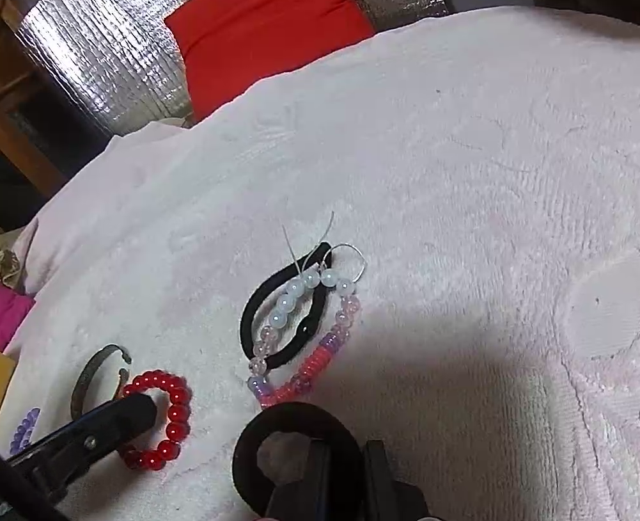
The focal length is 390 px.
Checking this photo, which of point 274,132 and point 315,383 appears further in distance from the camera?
point 274,132

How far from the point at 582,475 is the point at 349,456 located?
7.2 centimetres

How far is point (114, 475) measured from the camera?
0.166 metres

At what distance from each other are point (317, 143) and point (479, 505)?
0.890ft

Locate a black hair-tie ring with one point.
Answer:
[296,455]

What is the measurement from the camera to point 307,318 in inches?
6.43

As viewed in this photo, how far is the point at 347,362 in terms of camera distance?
0.147 m

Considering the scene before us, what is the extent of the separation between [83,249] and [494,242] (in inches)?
23.55

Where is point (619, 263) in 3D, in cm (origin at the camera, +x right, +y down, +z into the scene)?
(11.2, -0.6, 11.9)

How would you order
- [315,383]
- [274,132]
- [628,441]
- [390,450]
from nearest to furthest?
[628,441] < [390,450] < [315,383] < [274,132]

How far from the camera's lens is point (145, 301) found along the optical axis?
0.268 metres

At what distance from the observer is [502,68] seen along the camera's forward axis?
275mm

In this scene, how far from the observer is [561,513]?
0.076 meters

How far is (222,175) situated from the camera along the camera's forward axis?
0.357 meters

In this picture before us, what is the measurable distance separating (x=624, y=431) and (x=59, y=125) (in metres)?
1.309

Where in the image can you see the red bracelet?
(160, 420)

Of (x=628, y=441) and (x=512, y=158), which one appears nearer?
(x=628, y=441)

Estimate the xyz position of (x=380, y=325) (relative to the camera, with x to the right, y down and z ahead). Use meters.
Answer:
(0.024, 0.025, 0.152)

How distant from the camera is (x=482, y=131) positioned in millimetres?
217
